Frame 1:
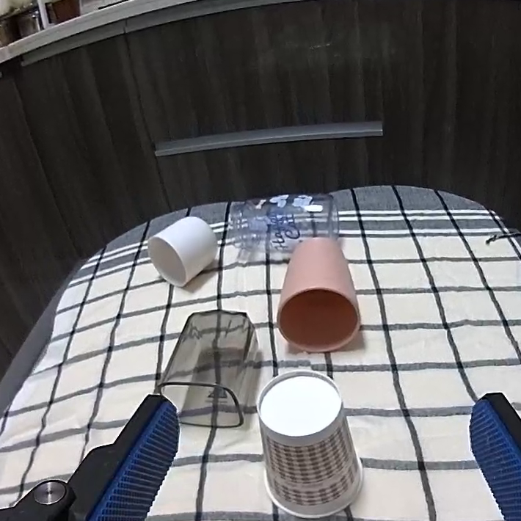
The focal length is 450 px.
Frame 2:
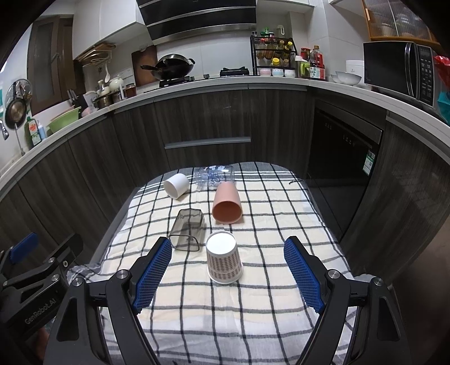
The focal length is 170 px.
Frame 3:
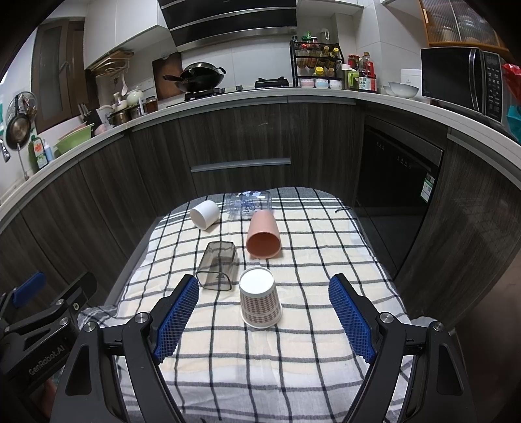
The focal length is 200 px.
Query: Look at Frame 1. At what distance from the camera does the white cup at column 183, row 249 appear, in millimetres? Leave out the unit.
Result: 494
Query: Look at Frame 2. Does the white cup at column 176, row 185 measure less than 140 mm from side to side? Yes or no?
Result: Yes.
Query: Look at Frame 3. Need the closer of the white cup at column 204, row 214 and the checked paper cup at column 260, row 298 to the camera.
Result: checked paper cup
